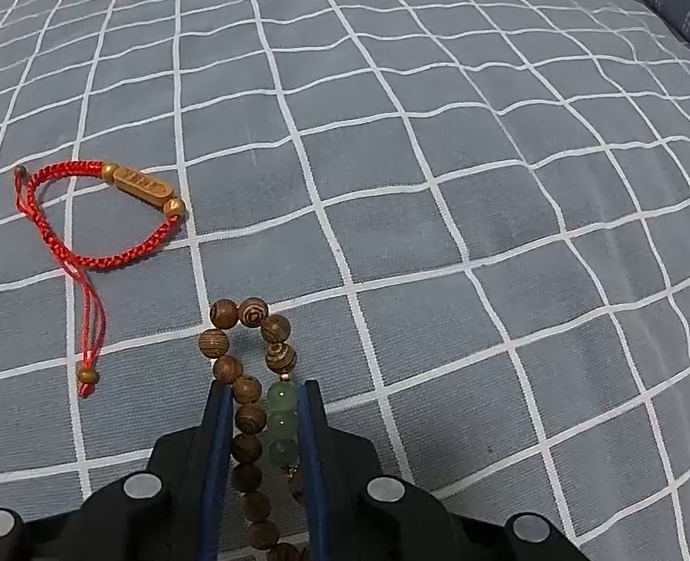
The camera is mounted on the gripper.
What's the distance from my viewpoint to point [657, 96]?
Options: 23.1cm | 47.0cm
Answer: 23.1cm
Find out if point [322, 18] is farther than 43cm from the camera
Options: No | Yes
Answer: No
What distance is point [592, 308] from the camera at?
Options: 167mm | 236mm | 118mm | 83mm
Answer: 167mm
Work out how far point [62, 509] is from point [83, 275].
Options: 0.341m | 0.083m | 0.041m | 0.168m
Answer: 0.083m
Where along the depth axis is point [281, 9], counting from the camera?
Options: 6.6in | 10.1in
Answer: 10.1in
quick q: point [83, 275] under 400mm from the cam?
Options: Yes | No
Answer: Yes
